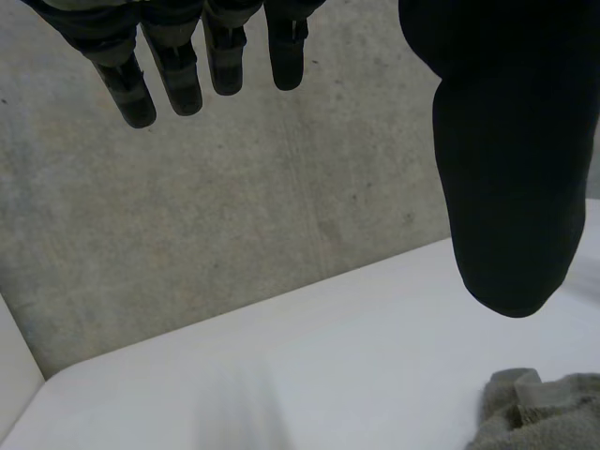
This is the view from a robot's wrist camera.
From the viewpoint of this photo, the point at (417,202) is 31.9 inches away.
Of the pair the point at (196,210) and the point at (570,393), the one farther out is the point at (196,210).
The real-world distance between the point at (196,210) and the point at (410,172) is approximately 17.8 inches.
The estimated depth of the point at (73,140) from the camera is 24.6 inches.
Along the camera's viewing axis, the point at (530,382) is 14.1 inches out.
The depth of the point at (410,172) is 31.2 inches.
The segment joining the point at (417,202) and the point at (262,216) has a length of 13.5 inches.
